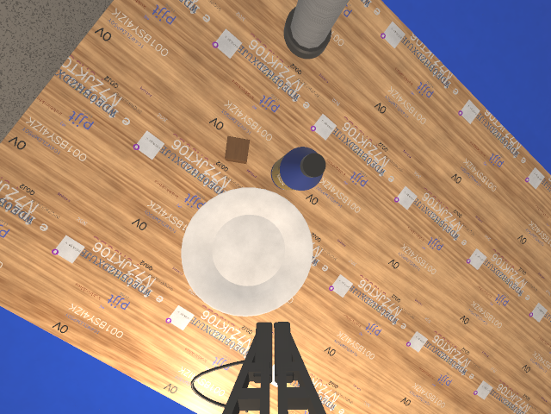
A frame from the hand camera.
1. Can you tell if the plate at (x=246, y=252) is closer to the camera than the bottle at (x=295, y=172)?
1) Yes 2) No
2) No
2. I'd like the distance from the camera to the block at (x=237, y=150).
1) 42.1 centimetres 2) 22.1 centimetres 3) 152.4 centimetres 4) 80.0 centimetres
1) 42.1 centimetres
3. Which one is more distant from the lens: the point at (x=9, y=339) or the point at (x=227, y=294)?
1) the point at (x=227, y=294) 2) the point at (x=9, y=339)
2) the point at (x=9, y=339)
